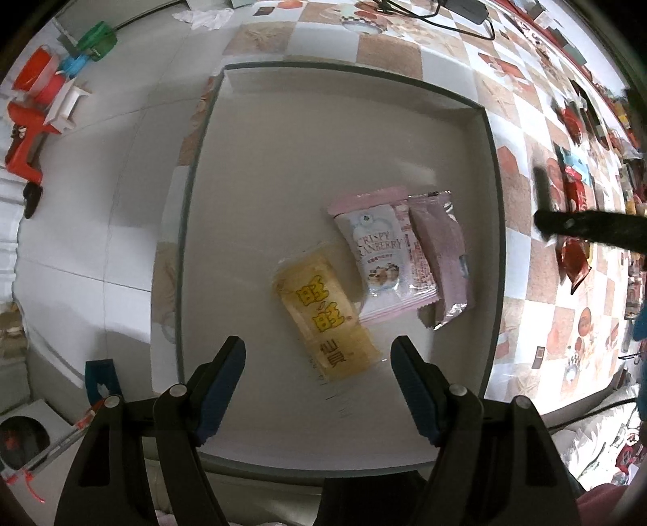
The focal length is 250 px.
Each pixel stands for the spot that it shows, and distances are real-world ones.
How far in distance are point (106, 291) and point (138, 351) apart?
0.276m

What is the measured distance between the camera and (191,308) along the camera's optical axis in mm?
150

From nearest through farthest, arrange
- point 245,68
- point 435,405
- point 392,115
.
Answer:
point 435,405 < point 245,68 < point 392,115

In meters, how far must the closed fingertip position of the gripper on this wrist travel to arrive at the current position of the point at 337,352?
0.028

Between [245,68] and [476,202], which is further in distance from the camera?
[476,202]

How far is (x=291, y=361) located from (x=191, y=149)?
0.603ft

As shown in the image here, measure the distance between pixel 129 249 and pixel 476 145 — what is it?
1016mm

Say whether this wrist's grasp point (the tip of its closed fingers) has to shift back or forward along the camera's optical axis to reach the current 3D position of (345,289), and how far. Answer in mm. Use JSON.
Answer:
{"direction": "forward", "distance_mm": 34}

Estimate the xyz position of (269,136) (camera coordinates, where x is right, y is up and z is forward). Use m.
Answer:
(-0.037, 0.103, 0.163)

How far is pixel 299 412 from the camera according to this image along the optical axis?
169 mm

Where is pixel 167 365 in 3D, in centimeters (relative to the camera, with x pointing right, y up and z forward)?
(-12.4, -7.4, 16.7)

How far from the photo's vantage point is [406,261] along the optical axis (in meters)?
0.149

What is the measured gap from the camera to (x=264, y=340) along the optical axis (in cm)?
16.6

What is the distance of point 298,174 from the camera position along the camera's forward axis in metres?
0.165

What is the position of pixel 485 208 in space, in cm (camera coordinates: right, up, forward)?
(13.1, 5.2, 15.9)

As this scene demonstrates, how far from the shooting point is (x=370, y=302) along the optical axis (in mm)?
149

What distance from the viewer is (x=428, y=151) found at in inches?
6.64

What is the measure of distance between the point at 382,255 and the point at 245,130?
138mm

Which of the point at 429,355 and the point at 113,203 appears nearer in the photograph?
the point at 429,355

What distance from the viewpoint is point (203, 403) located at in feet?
0.220

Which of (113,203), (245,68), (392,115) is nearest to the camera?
(245,68)

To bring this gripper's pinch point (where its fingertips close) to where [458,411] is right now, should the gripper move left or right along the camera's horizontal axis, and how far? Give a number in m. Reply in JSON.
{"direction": "right", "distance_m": 0.044}

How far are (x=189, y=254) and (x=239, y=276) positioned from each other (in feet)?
0.126

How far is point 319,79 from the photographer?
14.8 cm

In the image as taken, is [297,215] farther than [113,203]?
No

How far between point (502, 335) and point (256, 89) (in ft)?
1.000

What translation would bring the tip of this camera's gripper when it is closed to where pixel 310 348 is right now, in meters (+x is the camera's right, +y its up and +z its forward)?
(-0.005, -0.011, 0.022)
